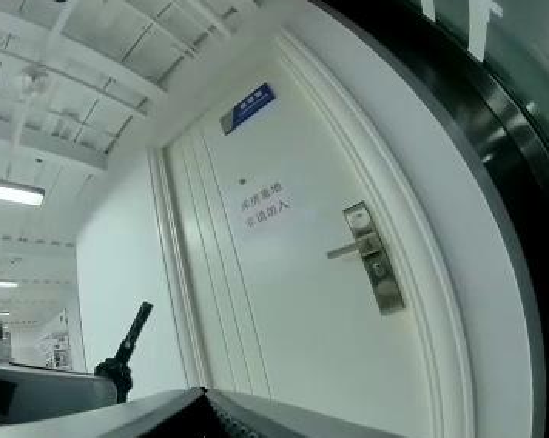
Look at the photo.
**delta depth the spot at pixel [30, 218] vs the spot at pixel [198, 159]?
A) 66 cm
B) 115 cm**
A

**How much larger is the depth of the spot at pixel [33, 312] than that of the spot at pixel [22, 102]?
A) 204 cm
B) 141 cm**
B

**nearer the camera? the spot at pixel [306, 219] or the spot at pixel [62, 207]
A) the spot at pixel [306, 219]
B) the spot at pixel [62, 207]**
A

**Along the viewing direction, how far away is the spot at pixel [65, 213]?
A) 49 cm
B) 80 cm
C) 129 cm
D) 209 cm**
D

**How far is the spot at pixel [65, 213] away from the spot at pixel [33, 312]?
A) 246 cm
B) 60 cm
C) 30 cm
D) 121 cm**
A

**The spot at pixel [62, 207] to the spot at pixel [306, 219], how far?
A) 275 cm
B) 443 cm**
A

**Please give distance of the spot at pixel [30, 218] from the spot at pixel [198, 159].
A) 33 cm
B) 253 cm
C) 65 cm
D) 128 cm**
B

